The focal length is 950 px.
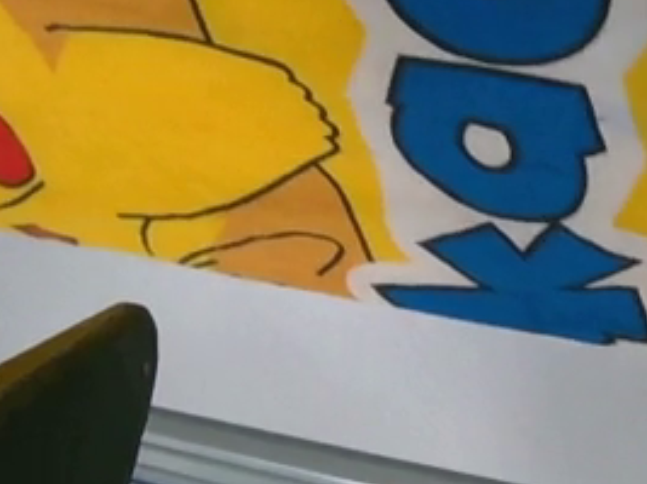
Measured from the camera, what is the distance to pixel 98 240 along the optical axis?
0.305 m

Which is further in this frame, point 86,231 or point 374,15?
point 86,231

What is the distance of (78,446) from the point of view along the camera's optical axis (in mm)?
124

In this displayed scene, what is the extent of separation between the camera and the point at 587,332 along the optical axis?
228 millimetres

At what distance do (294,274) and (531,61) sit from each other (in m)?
0.121

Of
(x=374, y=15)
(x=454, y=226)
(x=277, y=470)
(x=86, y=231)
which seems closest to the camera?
(x=374, y=15)

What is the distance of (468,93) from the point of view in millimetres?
179

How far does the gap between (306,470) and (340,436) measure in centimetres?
5.7

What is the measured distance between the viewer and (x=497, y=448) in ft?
1.017

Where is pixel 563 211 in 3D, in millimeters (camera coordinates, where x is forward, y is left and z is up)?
(195, -50, 6)

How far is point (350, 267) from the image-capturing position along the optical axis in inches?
9.96

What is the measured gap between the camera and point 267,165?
231 millimetres

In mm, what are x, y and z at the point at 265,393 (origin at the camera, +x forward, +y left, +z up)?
(357, 20, -55)

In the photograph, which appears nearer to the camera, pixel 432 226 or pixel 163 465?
pixel 432 226

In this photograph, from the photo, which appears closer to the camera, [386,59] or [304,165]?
[386,59]

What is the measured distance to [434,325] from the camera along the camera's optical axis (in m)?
0.259

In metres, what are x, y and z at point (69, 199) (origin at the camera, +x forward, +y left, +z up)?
(0.292, 0.074, 0.013)

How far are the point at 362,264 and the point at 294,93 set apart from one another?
2.44 inches

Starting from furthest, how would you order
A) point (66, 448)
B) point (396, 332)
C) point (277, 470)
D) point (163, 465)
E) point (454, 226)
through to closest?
1. point (163, 465)
2. point (277, 470)
3. point (396, 332)
4. point (454, 226)
5. point (66, 448)

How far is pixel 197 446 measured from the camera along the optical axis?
17.52 inches

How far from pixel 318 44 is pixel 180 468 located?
1.090 ft

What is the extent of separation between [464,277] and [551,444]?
0.087 m

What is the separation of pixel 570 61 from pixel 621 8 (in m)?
0.016
